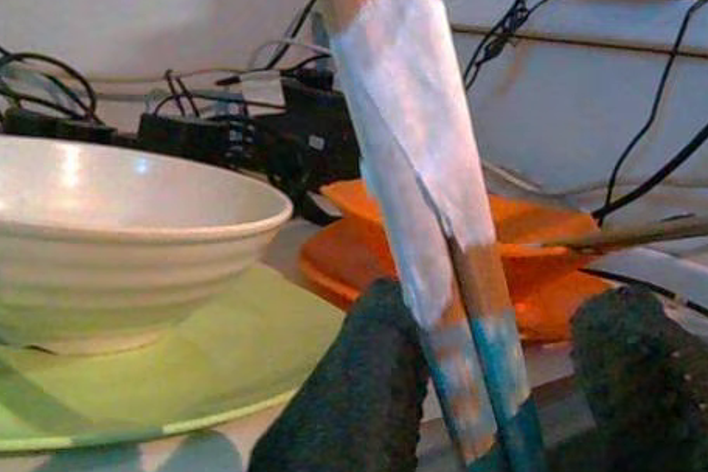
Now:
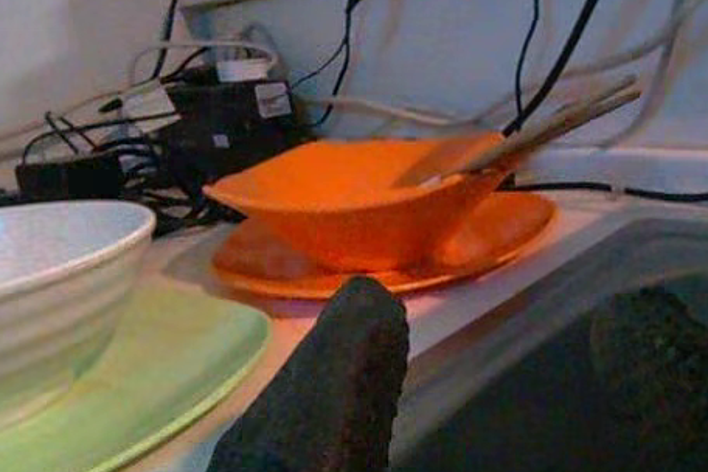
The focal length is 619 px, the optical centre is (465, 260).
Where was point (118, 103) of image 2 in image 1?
[233, 81]
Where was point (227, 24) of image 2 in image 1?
hidden
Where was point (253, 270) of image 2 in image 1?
[335, 275]
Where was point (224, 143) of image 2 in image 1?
[318, 146]
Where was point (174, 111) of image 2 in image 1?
[282, 104]
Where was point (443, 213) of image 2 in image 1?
[530, 276]
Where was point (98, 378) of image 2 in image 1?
[191, 333]
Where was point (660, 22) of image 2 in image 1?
out of view
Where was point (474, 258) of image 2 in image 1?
[542, 325]
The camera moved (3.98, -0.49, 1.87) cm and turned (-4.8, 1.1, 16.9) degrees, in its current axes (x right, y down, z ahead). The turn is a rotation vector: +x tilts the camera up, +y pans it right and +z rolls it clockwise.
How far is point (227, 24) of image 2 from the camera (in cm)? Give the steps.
Match in image 1: hidden, so can't triangulate
Depth ≈ 73.7 cm
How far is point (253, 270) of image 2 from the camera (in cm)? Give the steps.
Match in image 1: (335, 275)
Lens distortion: small
Corrected for the turn = (335, 275) rotated by (4.8, -1.1, -16.9) degrees = (325, 263)
Shift in x = 325 - 253 = 72 px
Pixels from centre = 325 - 465 = -140 px
Depth = (focal length · move right - pixels from centre · move ahead) / shift = (619 · 3.98 - (-140) · 1.87) / 72 = (2463.62 - (-261.8)) / 72 = 2725.42 / 72 = 37.9 cm
